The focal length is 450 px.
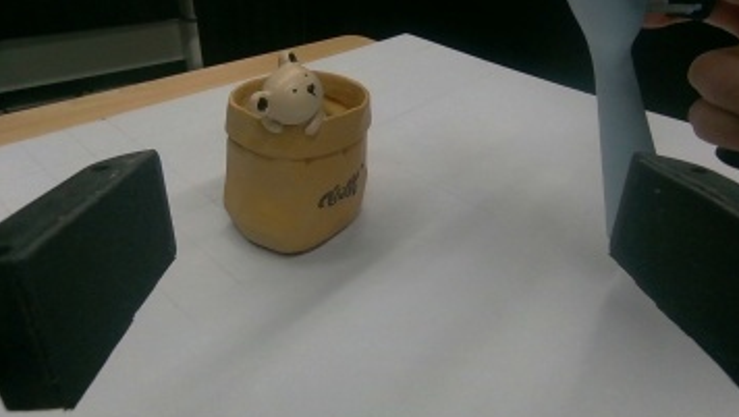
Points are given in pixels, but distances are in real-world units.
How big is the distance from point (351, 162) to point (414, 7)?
4.403ft

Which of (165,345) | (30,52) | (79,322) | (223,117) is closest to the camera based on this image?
(79,322)

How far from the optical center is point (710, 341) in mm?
71

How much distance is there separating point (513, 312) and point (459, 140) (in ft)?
0.599

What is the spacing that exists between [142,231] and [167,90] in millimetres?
432

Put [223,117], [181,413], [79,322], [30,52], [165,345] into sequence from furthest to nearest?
[30,52] > [223,117] > [165,345] > [181,413] > [79,322]

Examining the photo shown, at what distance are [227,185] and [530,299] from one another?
17.3 cm

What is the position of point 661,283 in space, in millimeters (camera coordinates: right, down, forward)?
(52, 13, 80)

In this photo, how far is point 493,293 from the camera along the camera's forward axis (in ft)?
0.786

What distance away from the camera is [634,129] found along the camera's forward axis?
0.179 metres

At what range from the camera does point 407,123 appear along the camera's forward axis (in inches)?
15.44

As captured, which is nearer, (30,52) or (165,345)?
(165,345)

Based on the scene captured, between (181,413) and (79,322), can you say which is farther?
(181,413)

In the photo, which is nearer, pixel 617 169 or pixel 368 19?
pixel 617 169

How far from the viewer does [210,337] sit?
204 millimetres

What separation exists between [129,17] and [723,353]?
185.2 centimetres

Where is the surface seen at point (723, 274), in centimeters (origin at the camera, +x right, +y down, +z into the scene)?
(5.4, 1.0, 6.9)

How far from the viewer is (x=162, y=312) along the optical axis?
0.213 meters

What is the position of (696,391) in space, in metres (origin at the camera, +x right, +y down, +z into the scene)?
(0.146, 0.082, 0.202)

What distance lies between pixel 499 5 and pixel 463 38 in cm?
14.4

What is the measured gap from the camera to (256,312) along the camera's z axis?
0.712 ft

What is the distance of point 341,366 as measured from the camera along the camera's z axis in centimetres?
19.7

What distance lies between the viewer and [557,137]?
1.283ft
